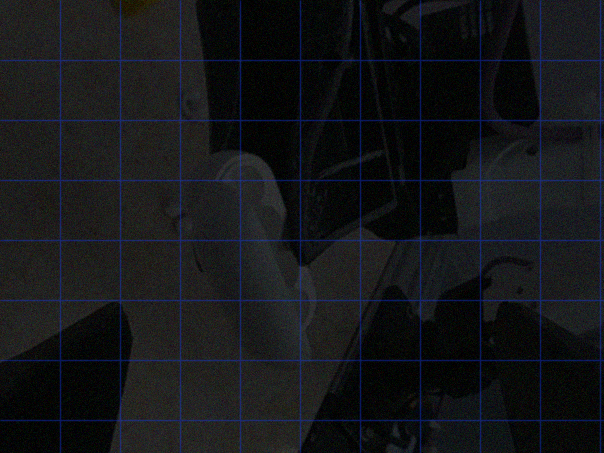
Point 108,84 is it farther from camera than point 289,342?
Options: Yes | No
Yes

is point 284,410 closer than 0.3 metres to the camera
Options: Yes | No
No

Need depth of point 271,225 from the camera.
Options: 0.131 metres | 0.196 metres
0.196 metres

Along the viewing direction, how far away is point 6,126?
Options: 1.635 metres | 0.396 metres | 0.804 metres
0.396 metres

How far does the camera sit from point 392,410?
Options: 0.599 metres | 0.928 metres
0.599 metres

